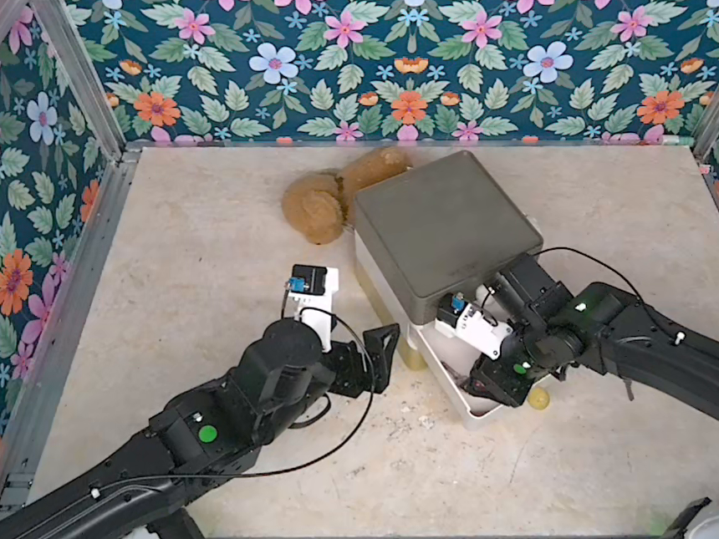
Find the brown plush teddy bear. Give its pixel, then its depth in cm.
(321, 205), 99.3 cm
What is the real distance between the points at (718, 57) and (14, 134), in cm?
121.2
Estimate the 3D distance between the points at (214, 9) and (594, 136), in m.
0.782
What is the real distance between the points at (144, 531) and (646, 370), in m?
0.535
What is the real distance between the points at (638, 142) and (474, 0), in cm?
48.5
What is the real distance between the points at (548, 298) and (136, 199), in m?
0.823
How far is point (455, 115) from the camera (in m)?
1.219
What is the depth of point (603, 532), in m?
0.797
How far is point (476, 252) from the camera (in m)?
0.812
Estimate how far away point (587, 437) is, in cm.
87.2
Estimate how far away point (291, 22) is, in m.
1.054
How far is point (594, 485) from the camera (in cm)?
82.9
